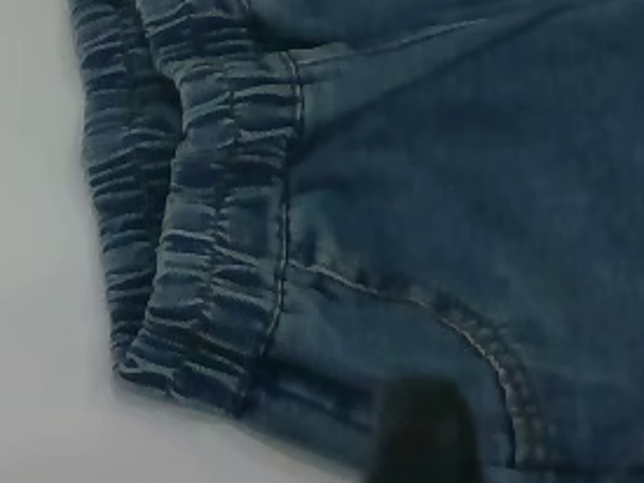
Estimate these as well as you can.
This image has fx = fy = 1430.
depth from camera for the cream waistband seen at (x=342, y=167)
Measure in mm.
Not in view
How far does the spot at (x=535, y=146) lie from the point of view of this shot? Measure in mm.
518 mm
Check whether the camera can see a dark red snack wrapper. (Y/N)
N
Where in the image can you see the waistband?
(x=186, y=174)
